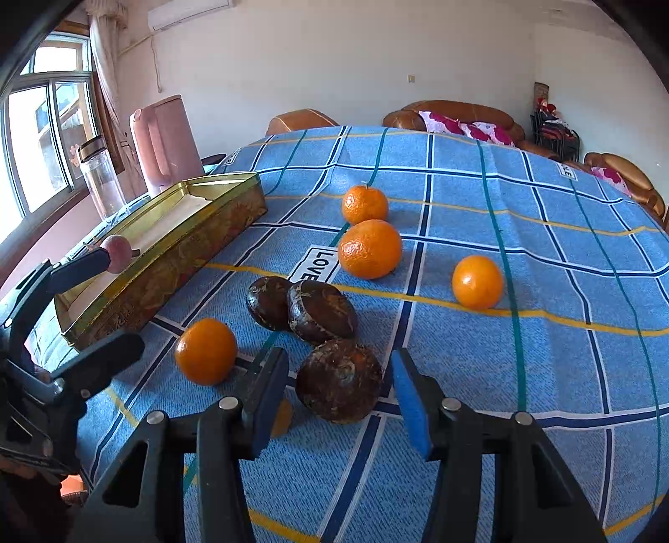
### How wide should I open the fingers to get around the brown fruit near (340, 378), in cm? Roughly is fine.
Maybe 4 centimetres.

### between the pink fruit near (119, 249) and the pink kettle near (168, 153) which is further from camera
That's the pink kettle.

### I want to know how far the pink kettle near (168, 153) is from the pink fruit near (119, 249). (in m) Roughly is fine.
Looks like 0.27 metres.

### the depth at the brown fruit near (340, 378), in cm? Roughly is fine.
11 centimetres.

